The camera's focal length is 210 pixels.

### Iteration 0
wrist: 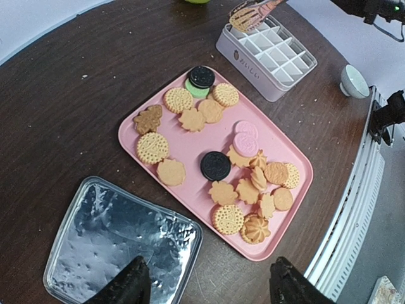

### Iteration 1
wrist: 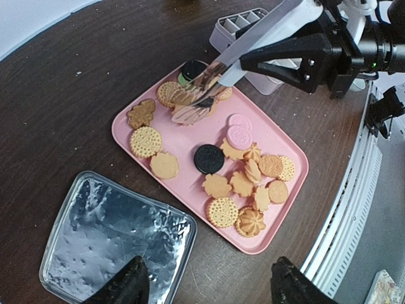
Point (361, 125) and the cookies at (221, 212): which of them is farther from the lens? point (361, 125)
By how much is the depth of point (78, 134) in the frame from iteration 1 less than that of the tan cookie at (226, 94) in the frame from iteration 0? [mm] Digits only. 76
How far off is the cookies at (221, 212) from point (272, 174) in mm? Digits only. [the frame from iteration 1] 110
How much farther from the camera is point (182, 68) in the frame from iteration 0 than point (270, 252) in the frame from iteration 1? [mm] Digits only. 54
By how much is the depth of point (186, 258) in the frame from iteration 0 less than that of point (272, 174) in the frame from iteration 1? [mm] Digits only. 67
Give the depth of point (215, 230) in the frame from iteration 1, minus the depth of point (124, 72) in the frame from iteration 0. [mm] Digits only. -45
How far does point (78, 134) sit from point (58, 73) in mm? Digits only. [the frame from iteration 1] 133
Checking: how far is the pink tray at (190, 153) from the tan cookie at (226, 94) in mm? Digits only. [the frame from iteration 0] 122
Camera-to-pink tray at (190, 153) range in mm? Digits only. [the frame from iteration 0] 325
